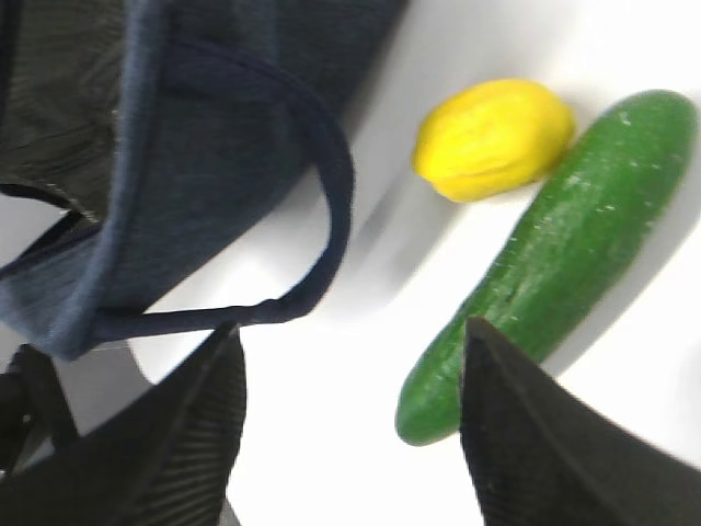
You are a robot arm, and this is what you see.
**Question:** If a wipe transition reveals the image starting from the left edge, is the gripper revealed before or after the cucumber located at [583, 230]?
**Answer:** before

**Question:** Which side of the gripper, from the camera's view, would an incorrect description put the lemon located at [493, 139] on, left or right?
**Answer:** left

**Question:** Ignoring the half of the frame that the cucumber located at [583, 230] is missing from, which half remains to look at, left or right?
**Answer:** right

